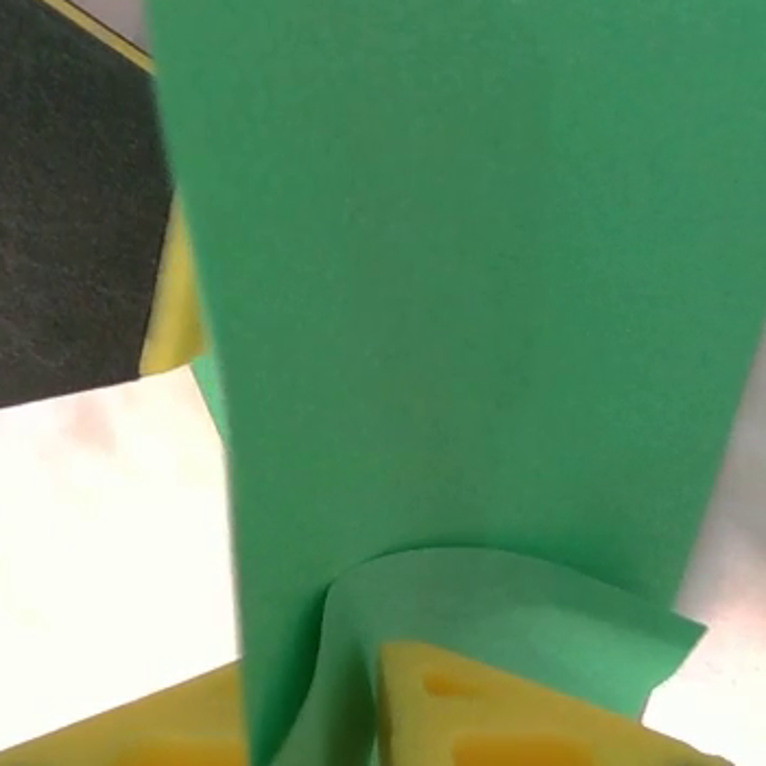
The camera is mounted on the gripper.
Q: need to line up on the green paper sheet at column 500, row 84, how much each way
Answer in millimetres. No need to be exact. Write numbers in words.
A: right by twenty millimetres, then up by fifty-six millimetres
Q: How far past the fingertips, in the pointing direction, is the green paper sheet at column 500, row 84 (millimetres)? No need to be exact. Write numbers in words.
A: forty-seven millimetres
